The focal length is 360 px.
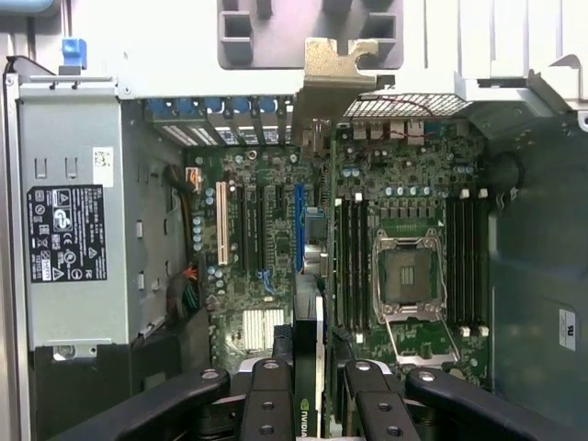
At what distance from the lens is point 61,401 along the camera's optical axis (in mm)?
240

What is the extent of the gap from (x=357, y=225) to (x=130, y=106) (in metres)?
0.244

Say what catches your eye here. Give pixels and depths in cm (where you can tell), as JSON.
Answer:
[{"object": "motherboard", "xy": [266, 276], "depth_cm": 38.0}, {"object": "gpu", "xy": [309, 403]}, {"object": "CPU socket", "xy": [408, 276], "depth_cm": 39.3}, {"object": "power supply", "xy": [74, 249], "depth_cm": 23.9}]

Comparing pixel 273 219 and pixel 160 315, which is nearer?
pixel 160 315

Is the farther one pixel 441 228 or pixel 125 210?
pixel 441 228

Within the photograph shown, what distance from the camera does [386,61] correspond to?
404 mm

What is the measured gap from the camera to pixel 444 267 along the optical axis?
15.53 inches

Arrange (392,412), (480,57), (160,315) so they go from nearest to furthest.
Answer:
(392,412) → (160,315) → (480,57)

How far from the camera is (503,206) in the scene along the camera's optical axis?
14.67 inches

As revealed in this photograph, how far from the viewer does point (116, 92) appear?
0.768 ft

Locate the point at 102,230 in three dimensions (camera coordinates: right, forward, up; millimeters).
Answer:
(-127, 240, -4)

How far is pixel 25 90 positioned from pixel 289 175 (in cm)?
23.4

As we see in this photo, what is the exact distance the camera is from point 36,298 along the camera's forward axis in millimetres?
239

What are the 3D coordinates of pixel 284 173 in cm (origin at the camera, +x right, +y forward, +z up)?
(-0.9, 38.8, 5.5)

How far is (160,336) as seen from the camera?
27.1 cm

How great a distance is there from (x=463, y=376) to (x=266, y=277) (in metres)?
0.243

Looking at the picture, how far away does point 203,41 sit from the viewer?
0.399 m

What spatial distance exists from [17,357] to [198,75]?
0.730 feet
